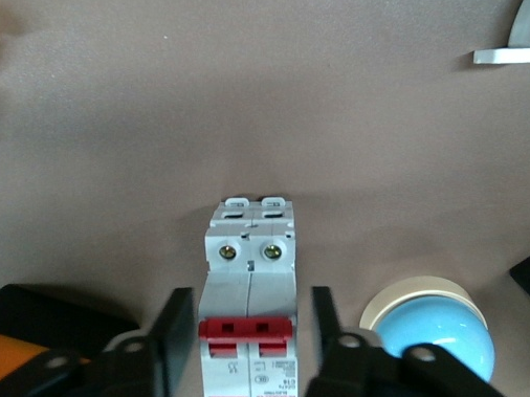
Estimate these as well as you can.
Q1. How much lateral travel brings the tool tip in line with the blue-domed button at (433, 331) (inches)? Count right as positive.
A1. +3

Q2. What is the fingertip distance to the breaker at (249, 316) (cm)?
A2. 2

